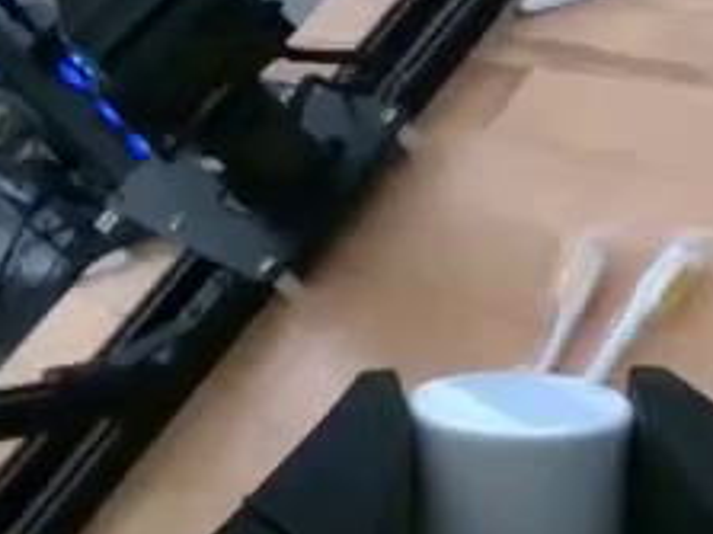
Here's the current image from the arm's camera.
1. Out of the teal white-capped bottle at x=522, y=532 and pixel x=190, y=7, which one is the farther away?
Between the teal white-capped bottle at x=522, y=532 and pixel x=190, y=7, the object deeper in the scene is pixel x=190, y=7.
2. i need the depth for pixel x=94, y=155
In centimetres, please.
The camera is separated from pixel x=94, y=155 by 210.8 centimetres.
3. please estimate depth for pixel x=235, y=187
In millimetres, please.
Looking through the camera, pixel x=235, y=187 is about 564 millimetres away.
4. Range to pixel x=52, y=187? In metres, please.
Relative to the camera, pixel x=52, y=187 sits at a depth of 2.424 metres.
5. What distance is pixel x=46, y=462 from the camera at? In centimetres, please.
In this image, the depth of pixel x=46, y=462 is roughly 55.4 centimetres.
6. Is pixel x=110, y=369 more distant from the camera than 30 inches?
nope
